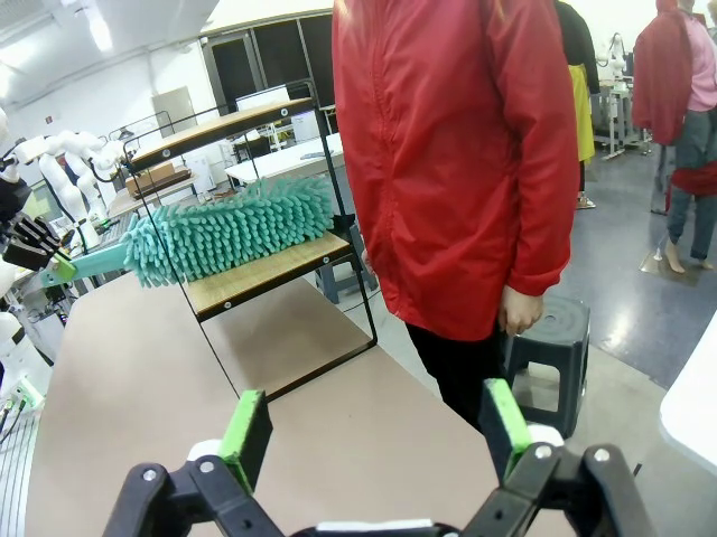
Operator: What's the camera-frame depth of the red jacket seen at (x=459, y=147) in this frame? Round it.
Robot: 52 cm.
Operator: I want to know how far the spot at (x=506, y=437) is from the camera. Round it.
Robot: 10 cm.
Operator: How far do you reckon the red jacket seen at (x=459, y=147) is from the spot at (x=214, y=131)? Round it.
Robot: 32 cm.
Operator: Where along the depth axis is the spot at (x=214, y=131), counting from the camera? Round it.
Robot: 37 cm.
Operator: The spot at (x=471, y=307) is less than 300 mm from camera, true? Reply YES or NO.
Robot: NO.
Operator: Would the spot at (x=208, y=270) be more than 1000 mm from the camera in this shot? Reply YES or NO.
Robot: NO.
